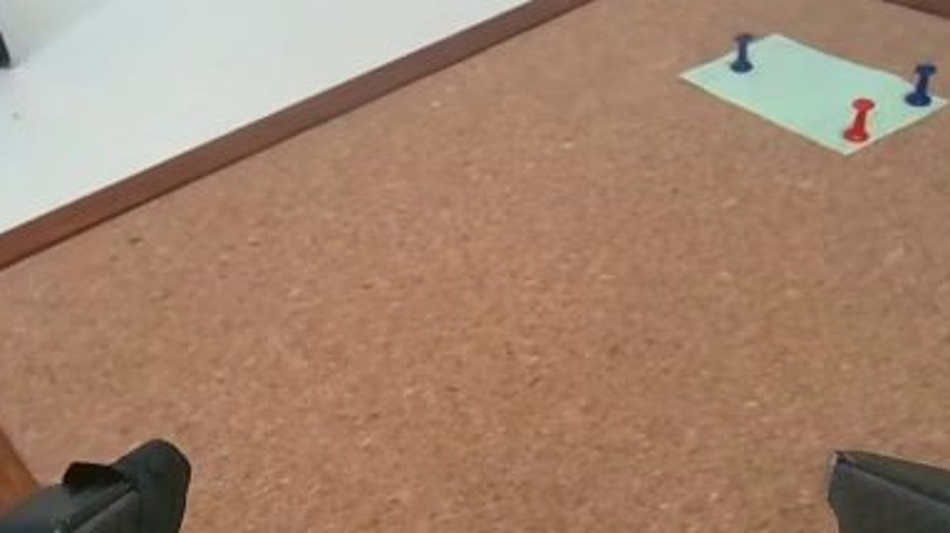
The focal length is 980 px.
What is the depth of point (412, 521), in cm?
21.0
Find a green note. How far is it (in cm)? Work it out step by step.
Position in the image: (799, 85)
Endpoints: (689, 69), (922, 117)
Apparent size = sqrt((922 - 689)**2 + (117 - 69)**2) = 238 px
Physical size ~ 8.1 cm
Depth = focal length * physical size / apparent size = 980 * 8.1 / 238 = 33.4 cm
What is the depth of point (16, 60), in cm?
45.5
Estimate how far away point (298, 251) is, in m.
0.291
